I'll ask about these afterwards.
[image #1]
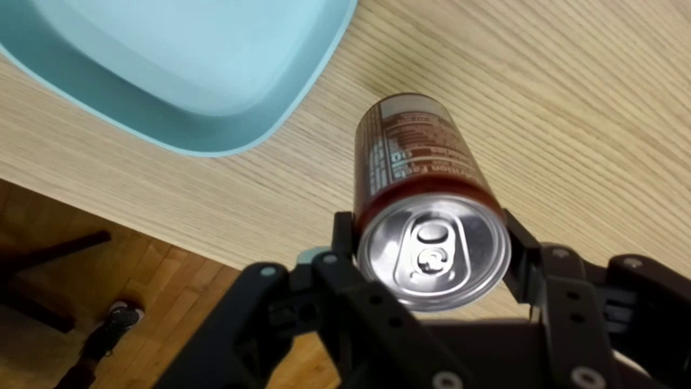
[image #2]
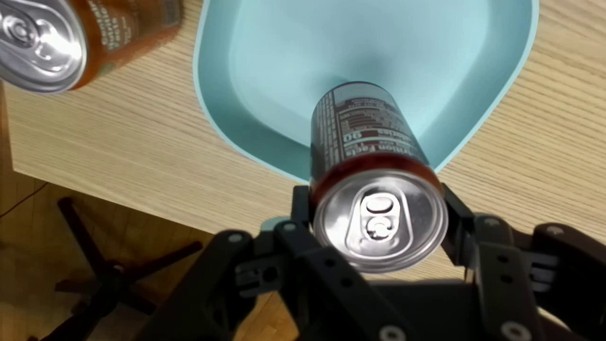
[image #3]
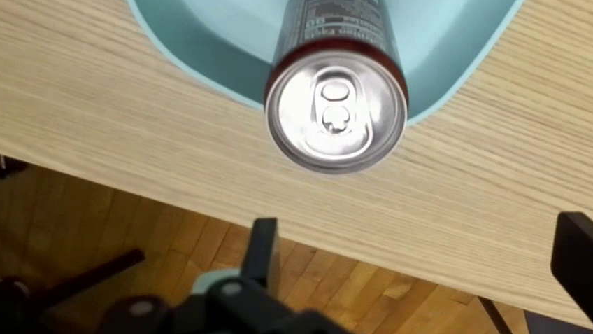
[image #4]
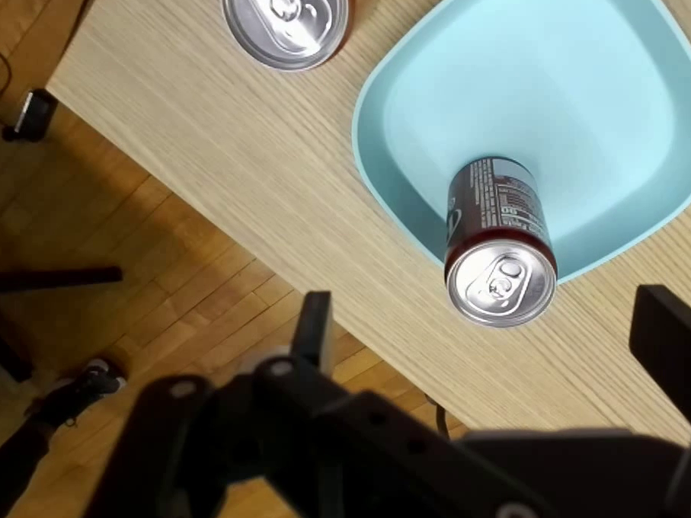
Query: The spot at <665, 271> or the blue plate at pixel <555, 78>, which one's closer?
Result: The blue plate at pixel <555, 78>.
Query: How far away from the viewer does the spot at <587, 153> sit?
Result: 334 millimetres.
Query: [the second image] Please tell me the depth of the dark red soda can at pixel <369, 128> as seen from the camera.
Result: 154 millimetres.
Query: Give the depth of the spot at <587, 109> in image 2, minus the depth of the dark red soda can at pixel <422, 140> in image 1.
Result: 84 millimetres.
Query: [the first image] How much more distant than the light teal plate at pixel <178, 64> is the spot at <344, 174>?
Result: 47 millimetres.
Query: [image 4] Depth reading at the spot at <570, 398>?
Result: 432 millimetres.
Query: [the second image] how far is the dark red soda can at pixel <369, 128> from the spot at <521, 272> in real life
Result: 82 millimetres.
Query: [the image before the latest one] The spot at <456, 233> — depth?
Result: 350 millimetres.
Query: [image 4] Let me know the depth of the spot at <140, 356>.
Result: 1522 millimetres.
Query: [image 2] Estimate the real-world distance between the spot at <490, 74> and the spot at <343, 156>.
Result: 145 millimetres.
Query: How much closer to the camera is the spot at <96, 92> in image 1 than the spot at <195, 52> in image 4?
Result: 123 millimetres.
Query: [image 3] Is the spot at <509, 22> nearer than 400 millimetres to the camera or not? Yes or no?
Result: Yes.
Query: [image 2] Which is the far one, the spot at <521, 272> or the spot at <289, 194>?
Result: The spot at <289, 194>.
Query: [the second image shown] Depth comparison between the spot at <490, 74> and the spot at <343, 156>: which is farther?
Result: The spot at <490, 74>.
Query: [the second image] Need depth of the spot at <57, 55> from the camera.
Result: 134 millimetres.
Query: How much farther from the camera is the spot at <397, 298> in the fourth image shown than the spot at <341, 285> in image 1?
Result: 304 millimetres.
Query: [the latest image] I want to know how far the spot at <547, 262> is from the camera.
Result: 259 millimetres.
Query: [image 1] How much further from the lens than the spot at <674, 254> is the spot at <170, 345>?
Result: 1224 millimetres.
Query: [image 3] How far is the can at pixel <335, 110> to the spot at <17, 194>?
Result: 1350 millimetres.
